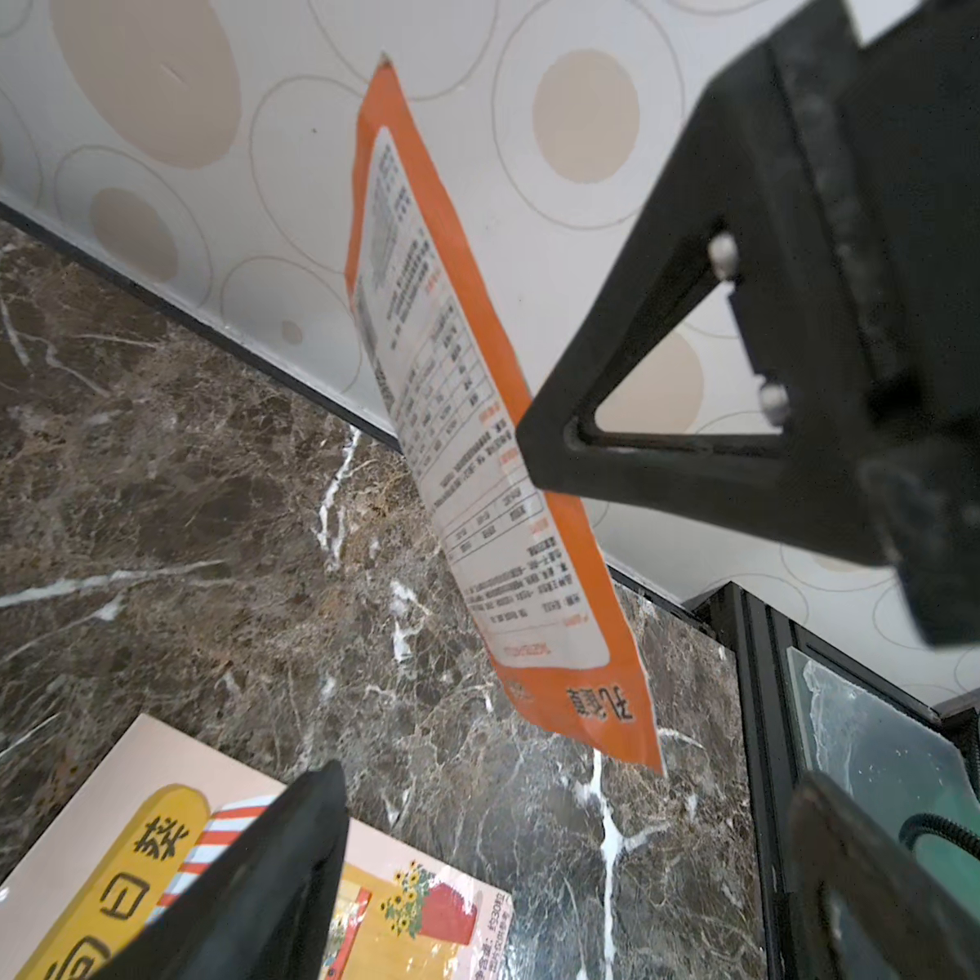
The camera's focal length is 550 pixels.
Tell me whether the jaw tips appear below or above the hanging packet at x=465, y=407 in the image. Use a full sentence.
In the image, the jaw tips are below the hanging packet at x=465, y=407.
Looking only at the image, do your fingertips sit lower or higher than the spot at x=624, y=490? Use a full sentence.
In the image, the fingertips appear lower than the spot at x=624, y=490.
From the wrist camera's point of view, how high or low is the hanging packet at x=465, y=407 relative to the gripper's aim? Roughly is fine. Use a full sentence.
In the wrist view, the vertical jog that puts the tool tip in line with the hanging packet at x=465, y=407 is 41 mm up.
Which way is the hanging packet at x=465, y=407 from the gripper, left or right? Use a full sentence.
With the gripper as reference, the hanging packet at x=465, y=407 sits to the left.
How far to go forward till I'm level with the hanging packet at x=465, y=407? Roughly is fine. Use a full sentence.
To be level with the hanging packet at x=465, y=407, the gripper must still advance 77 mm.
